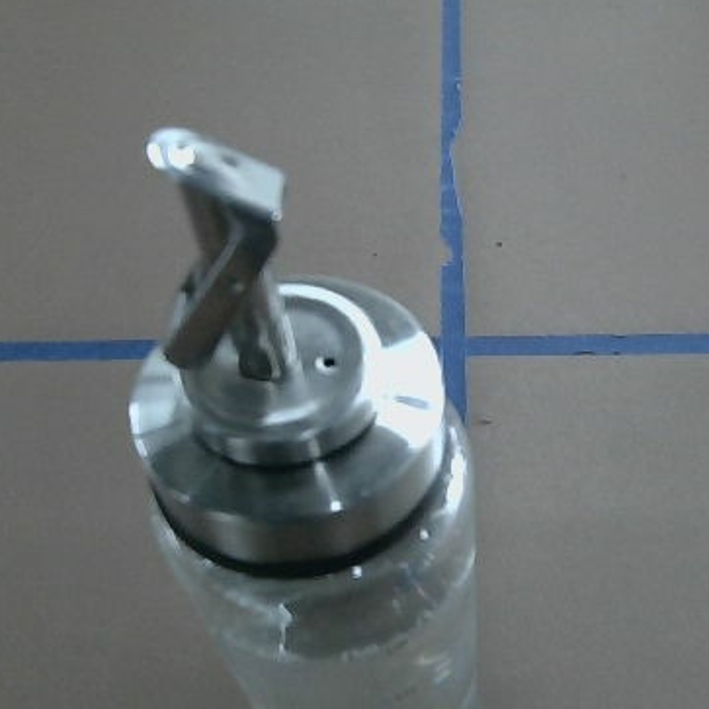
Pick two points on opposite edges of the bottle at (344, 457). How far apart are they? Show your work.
Actual size ≈ 5.5 cm
Endpoints: (152, 500), (463, 432)
Apparent size = √((463 - 152)² + (500 - 432)²) = 318 px
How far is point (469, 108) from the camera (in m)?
0.454
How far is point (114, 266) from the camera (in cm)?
39.6
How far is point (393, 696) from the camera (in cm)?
18.5
